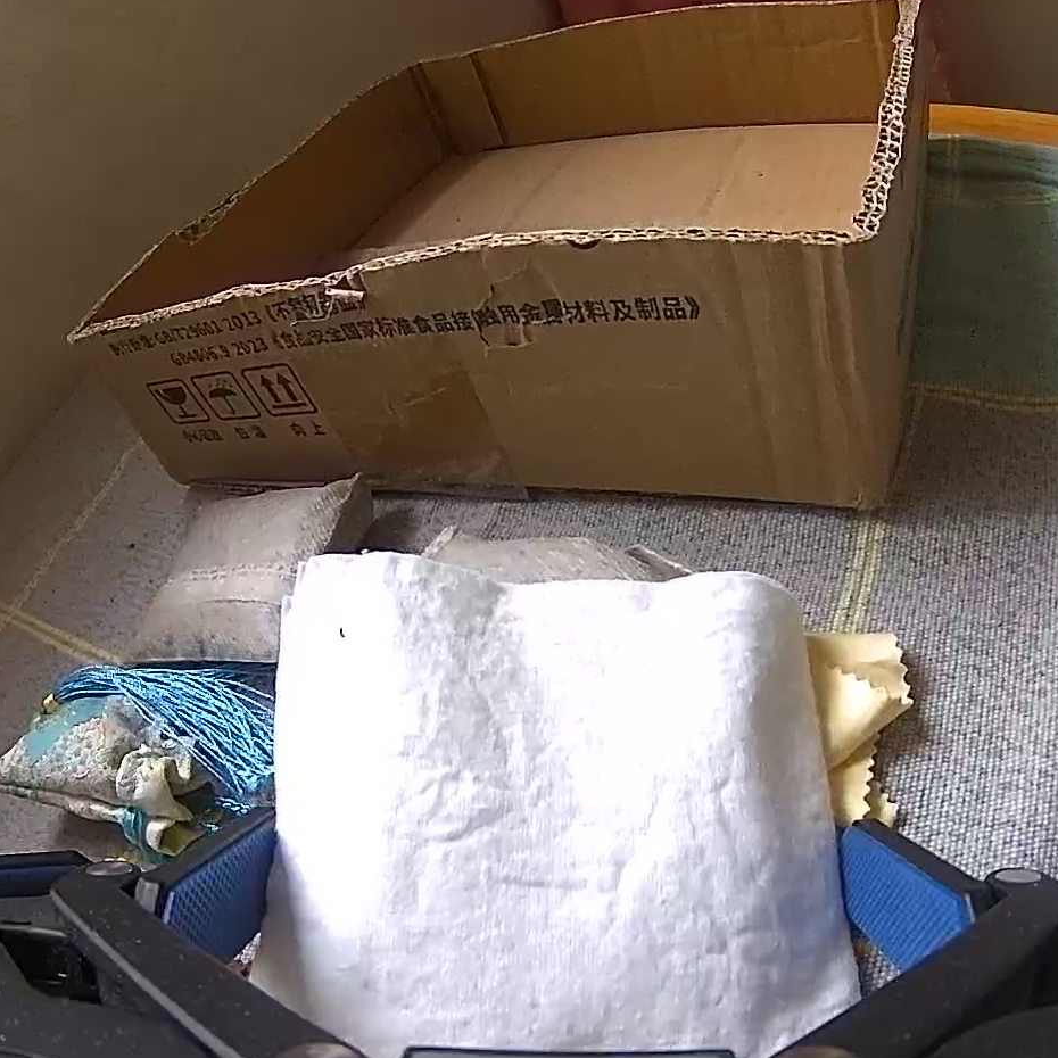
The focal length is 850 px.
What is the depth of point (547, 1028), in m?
0.115
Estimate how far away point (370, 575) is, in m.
0.152
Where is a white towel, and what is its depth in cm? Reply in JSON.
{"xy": [555, 807], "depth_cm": 14.0}
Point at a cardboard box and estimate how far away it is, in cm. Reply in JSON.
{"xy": [619, 251], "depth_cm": 15.9}
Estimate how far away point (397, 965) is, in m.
0.117
